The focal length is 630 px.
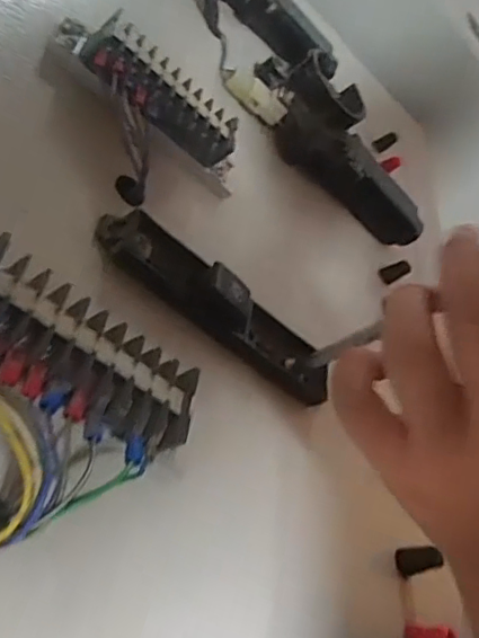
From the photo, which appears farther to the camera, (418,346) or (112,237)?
(112,237)

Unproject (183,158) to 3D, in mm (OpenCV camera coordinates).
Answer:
(-30, -86, 325)

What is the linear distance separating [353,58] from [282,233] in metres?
0.344

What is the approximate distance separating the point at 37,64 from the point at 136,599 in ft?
0.734

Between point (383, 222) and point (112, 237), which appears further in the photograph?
point (383, 222)

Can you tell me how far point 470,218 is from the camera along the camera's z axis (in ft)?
2.289

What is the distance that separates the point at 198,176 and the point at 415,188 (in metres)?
0.423

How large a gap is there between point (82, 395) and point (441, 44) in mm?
631

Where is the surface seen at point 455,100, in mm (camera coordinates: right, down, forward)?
(239, -242, 687)

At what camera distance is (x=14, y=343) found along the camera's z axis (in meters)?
0.185

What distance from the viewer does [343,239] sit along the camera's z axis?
1.496 ft

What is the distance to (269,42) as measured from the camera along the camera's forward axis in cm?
47.8

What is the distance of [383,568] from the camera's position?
324 millimetres

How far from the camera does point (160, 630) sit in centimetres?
22.1

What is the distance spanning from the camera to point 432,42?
66.2 cm

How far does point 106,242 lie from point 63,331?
0.075 metres

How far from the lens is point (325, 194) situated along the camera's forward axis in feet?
1.476

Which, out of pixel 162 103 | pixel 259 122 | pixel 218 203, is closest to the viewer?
pixel 162 103

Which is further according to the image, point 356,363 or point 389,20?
point 389,20

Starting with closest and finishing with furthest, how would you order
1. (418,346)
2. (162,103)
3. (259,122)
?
1. (418,346)
2. (162,103)
3. (259,122)

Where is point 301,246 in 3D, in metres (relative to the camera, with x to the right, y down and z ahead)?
(0.039, -0.047, 0.401)

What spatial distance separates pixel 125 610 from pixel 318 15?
1.855ft

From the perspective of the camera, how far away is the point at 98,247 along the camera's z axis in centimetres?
26.2
